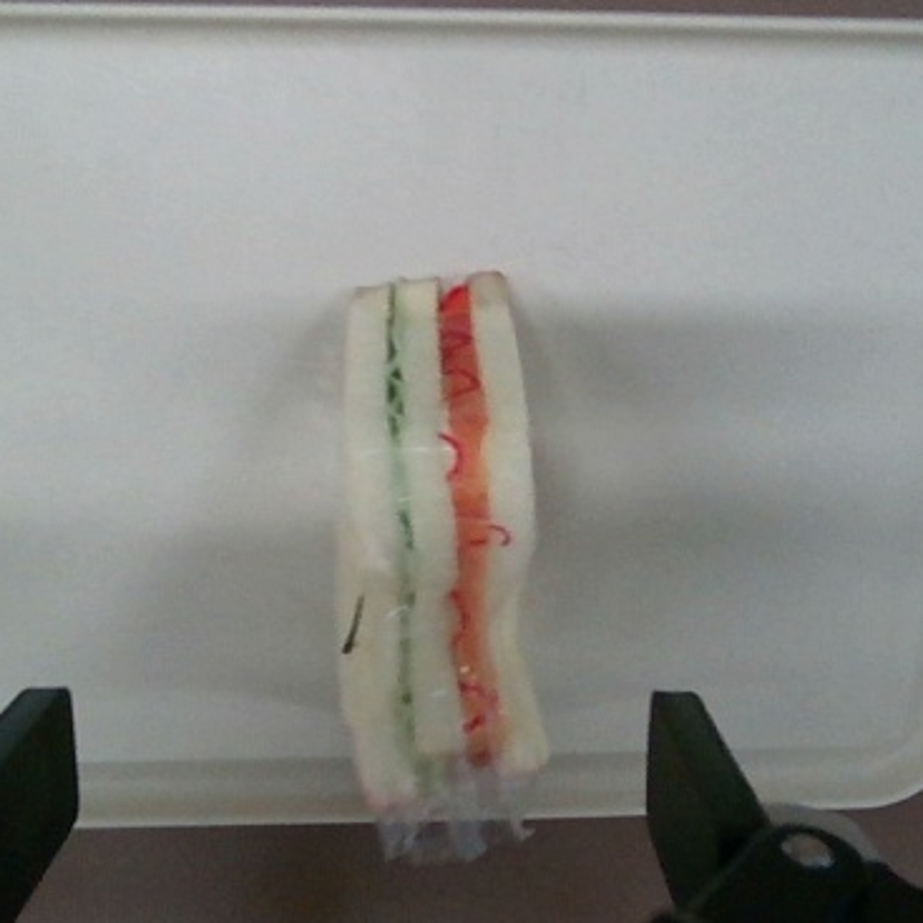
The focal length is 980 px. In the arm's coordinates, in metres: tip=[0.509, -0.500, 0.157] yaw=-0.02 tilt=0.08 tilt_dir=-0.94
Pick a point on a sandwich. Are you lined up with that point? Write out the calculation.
Sandwich: pixel (436, 554)
Going straight down, the gripper lands at: (375, 519)
Gap right in the picture ~ 0.015 m
Gap up in the picture ~ -0.008 m
Picture right, in the arm's axes = (cos(yaw), sin(yaw)) = (cos(-0.02), sin(-0.02)) = (1.000, -0.020)
Picture up, in the arm's axes = (-sin(yaw), cos(yaw)) = (0.020, 1.000)
Move = gap right * picture right + gap up * picture up = 0.015 * (1.000, -0.020) + (-0.008) * (0.020, 1.000) = (0.015, -0.008) m
Goal = tip + move = (0.509, -0.500) + (0.015, -0.008) = (0.524, -0.508) m
Length of the move = sqrt(0.015**2 + (-0.008)**2) = 0.017 m
Lined up (within 0.02 m)? 0.017 < 0.02, so yes
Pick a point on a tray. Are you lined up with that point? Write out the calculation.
Tray: pixel (8, 280)
Going straight down, the gripper lands at: (375, 519)
Gap right in the picture ~ -0.111 m
Gap up in the picture ~ 0.057 m
Picture right, in the arm's axes = (cos(yaw), sin(yaw)) = (cos(-0.02), sin(-0.02)) = (1.000, -0.020)
Picture up, in the arm's axes = (-sin(yaw), cos(yaw)) = (0.020, 1.000)
Move = gap right * picture right + gap up * picture up = -0.111 * (1.000, -0.020) + 0.057 * (0.020, 1.000) = (-0.110, 0.059) m
Goal = tip + move = (0.509, -0.500) + (-0.110, 0.059) = (0.399, -0.441) m
Length of the move = sqrt((-0.110)**2 + 0.059**2) = 0.125 m
Lined up (within 0.02 m)? 0.125 >= 0.02, so no
